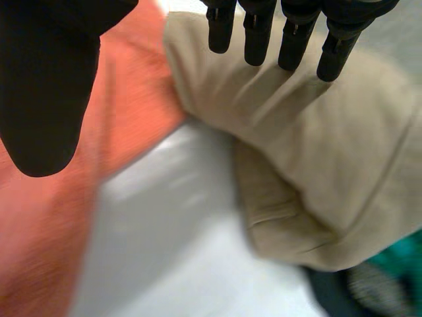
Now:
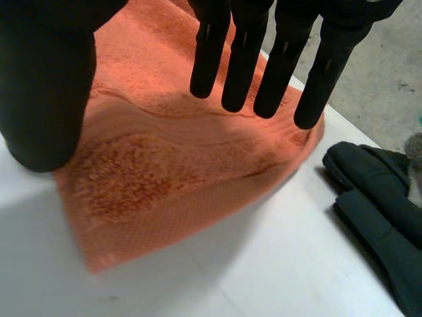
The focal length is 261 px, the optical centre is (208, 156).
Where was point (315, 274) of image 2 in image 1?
[265, 275]
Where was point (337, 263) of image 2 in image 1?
[280, 271]
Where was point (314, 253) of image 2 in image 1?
[268, 264]
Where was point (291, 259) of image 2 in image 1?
[253, 266]
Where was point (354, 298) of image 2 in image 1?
[283, 290]
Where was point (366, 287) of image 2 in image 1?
[293, 286]
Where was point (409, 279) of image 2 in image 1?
[318, 286]
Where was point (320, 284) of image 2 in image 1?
[266, 280]
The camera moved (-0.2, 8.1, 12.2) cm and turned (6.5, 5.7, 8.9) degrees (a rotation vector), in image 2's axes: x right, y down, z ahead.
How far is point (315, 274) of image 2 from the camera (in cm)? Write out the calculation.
Same point in image 1: (265, 275)
Lens distortion: small
With the camera's turn undone = (265, 275) rotated by (-6.5, -5.7, -8.9) degrees = (261, 301)
Disparity in x = 261 - 315 = -54 px
Pixels from centre = 261 - 208 = 53 px
Depth = (focal length * move right - pixels from centre * move ahead) / disparity = (261 * (-0.2) - 53 * 12.2) / (-54) = (-52.2 - 646.6) / (-54) = -698.8 / (-54) = 12.9 cm
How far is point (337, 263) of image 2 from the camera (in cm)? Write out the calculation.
Same point in image 1: (280, 271)
Lens distortion: small
With the camera's turn undone = (280, 271) rotated by (-6.5, -5.7, -8.9) degrees = (276, 293)
Disparity in x = 276 - 337 = -61 px
Pixels from centre = 276 - 208 = 68 px
Depth = (focal length * move right - pixels from centre * move ahead) / disparity = (261 * (-0.2) - 68 * 12.2) / (-61) = (-52.2 - 829.6) / (-61) = -881.8 / (-61) = 14.5 cm
